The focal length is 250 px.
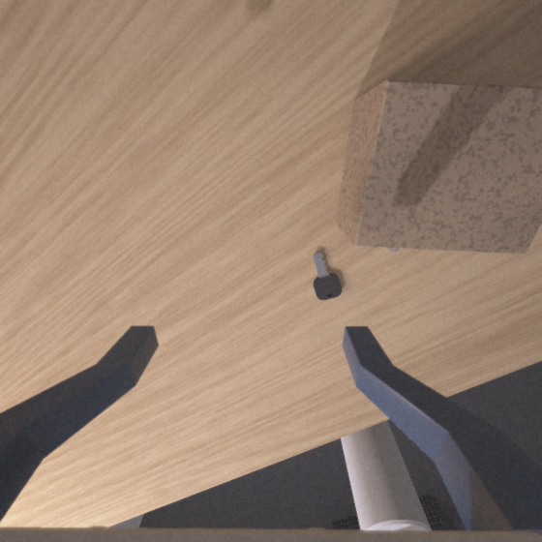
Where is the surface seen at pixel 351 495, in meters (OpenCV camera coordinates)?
(0.580, 1.609, 1.809)

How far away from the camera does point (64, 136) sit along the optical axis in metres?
0.15

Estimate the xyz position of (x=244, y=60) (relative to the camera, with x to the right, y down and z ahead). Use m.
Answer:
(-0.014, -0.113, 0.135)

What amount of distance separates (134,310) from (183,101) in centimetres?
15.7

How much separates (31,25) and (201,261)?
5.97 inches

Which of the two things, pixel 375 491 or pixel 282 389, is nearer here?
pixel 282 389

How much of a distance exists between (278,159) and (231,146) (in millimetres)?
29

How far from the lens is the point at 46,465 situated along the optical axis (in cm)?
31.3

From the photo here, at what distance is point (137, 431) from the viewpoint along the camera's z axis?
27.8cm

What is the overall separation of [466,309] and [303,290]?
0.13 m

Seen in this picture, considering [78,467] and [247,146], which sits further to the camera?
[78,467]

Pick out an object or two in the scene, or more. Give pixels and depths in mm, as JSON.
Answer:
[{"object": "key", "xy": [325, 280], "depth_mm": 188}, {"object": "box", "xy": [443, 167], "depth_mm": 111}]

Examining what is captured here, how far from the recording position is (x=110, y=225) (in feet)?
0.58

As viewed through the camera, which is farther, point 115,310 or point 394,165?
point 115,310

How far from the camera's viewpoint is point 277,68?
13.6 cm

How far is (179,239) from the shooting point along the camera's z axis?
7.08 inches

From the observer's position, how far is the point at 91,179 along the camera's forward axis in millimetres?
163

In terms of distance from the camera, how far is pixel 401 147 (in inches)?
4.25
